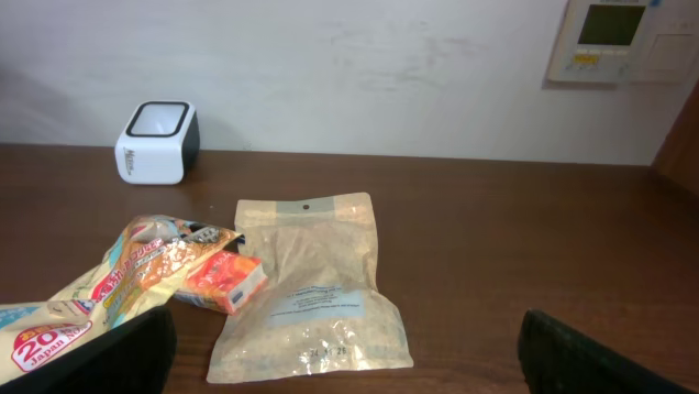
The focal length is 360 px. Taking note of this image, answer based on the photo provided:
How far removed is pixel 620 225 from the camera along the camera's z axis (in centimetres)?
46.5

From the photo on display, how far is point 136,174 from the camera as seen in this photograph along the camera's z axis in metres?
0.494

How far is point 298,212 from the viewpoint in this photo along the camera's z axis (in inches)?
16.15

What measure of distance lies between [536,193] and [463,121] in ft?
0.560

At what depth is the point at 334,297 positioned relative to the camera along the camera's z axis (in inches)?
11.08

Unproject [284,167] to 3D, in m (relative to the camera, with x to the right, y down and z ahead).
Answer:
(-0.105, -0.047, 0.572)

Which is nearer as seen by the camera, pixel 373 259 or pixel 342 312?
pixel 342 312

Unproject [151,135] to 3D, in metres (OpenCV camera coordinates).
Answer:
(-0.280, -0.086, 0.496)

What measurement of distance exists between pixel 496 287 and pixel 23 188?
24.29 inches

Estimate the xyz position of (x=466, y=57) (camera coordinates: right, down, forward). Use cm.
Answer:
(18.5, -22.0, 56.4)

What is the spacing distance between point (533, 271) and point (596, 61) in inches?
16.06

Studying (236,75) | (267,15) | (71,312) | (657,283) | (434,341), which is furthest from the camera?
(236,75)

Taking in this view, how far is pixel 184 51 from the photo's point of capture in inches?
21.67

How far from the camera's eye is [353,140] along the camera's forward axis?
0.630 metres

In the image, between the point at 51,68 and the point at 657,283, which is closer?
the point at 657,283

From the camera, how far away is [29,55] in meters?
0.550

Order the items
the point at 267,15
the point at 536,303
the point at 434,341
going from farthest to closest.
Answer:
the point at 267,15
the point at 536,303
the point at 434,341

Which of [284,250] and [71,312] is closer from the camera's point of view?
[71,312]

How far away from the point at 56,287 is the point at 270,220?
8.17 inches

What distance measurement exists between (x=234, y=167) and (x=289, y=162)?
8.9 centimetres

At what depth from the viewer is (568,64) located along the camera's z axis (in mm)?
573

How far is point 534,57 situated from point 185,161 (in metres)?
0.564

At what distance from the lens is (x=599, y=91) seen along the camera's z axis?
0.596m
